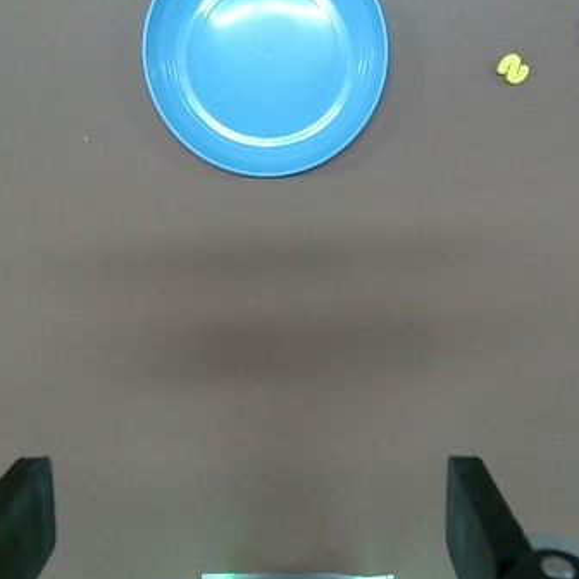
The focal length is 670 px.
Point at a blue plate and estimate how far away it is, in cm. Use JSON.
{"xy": [264, 30], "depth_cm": 54.8}
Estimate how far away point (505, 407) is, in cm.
62.2
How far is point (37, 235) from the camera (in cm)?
59.2
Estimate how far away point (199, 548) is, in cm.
65.7
